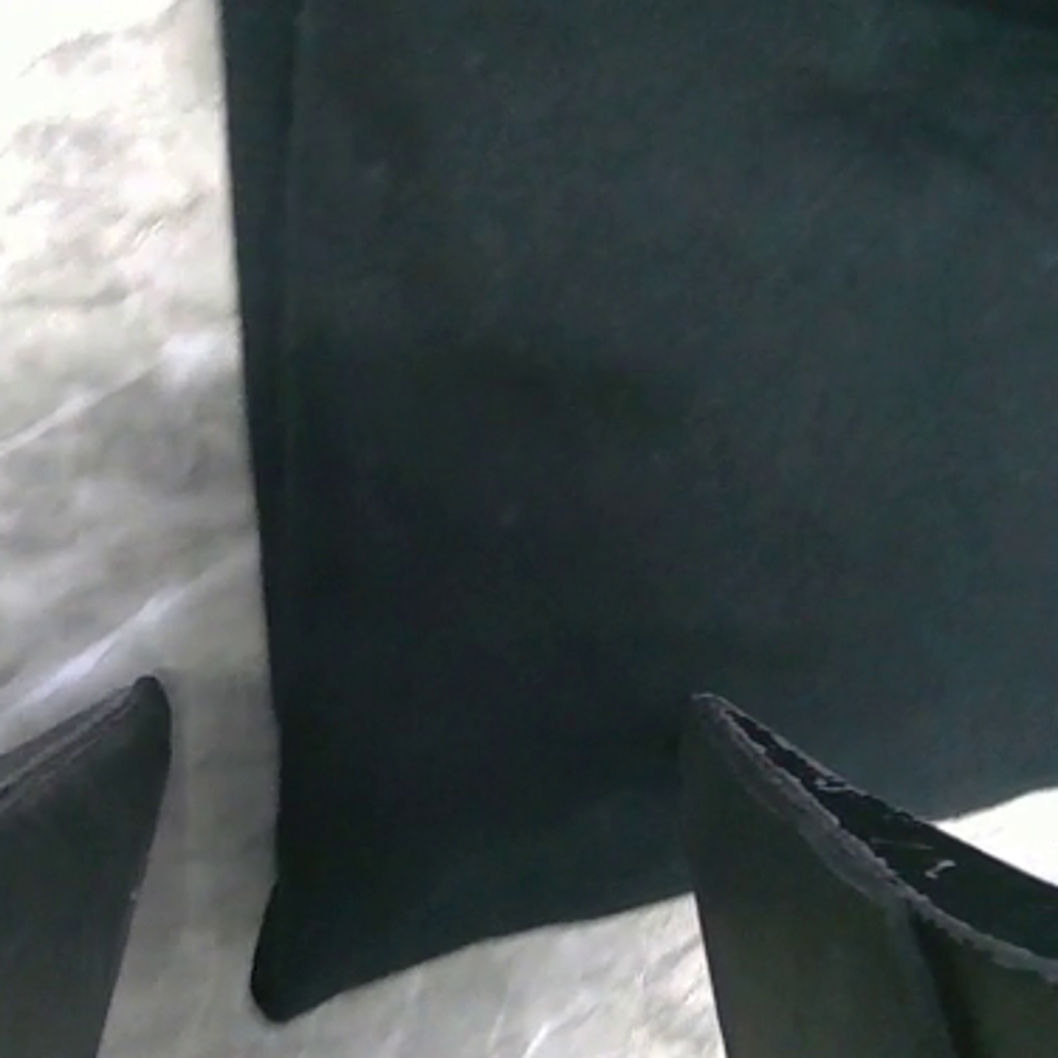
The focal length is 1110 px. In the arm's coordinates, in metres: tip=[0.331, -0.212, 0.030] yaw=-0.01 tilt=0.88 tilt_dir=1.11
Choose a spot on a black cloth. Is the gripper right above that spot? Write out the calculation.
Black cloth: pixel (816, 314)
Spot straight below the gripper: (370, 691)
Gap right in the picture ≈ 0.081 m
Gap up in the picture ≈ 0.060 m
Picture right, in the arm's axes = (cos(yaw), sin(yaw)) = (cos(-0.01), sin(-0.01)) = (1.000, -0.010)
Picture up, in the arm's axes = (-sin(yaw), cos(yaw)) = (0.010, 1.000)
Move = gap right * picture right + gap up * picture up = 0.081 * (1.000, -0.010) + 0.060 * (0.010, 1.000) = (0.082, 0.059) m
Target = tip + move = (0.331, -0.212) + (0.082, 0.059) = (0.413, -0.153) m
Length of the move = sqrt(0.082^2 + 0.059^2) = 0.101 m
Lined up (within 0.02 m)? 0.101 >= 0.02, so no
